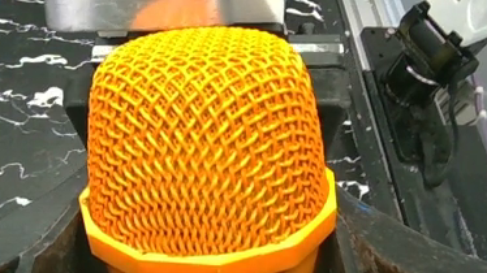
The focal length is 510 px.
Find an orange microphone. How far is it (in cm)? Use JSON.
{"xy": [210, 196], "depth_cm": 8.2}
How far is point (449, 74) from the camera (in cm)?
54.4
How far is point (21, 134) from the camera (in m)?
0.54
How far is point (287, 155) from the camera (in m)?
0.09
